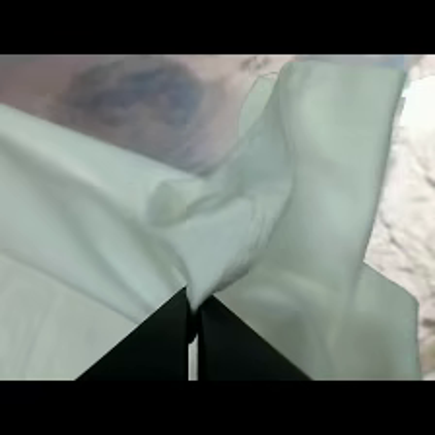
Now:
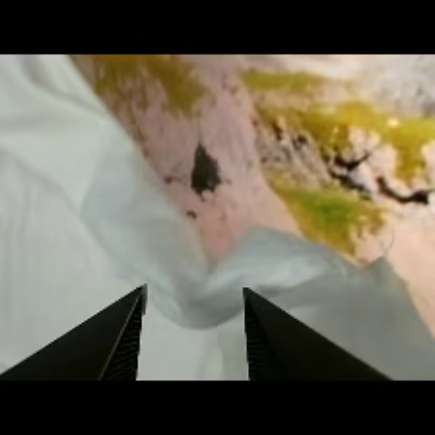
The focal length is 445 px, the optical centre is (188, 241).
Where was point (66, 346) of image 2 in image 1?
on the gripper
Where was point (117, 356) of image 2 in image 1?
on the gripper
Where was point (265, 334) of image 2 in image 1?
on the gripper
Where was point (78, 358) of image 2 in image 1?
on the gripper
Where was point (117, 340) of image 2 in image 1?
on the gripper
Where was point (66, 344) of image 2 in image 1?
on the gripper
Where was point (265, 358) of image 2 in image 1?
on the gripper
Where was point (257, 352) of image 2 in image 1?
on the gripper
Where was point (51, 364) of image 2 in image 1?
on the gripper
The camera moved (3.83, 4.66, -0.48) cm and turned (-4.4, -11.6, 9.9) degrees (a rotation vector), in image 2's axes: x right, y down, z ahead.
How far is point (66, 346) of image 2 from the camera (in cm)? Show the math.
In image 1: it moves with the camera, so can't triangulate
Depth: about 11.4 cm
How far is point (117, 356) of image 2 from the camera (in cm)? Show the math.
In image 1: it moves with the camera, so can't triangulate
Depth: about 12.7 cm
